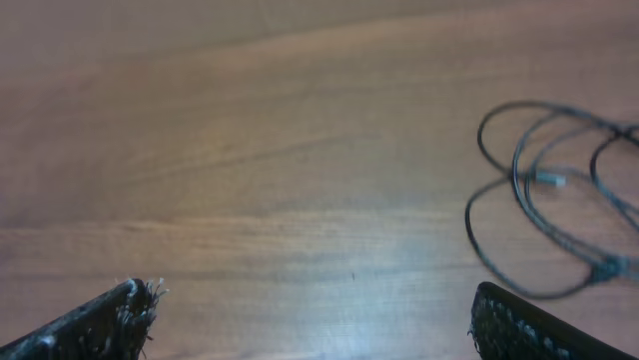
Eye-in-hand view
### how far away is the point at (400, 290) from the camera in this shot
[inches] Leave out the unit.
14.0

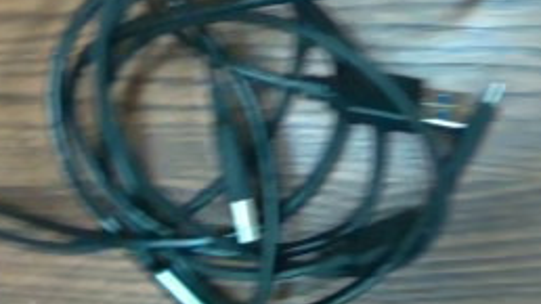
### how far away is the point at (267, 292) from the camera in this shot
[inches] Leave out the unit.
8.9

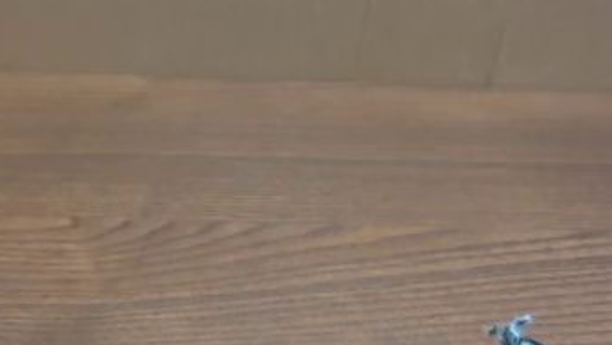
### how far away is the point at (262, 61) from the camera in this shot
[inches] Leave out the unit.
24.3

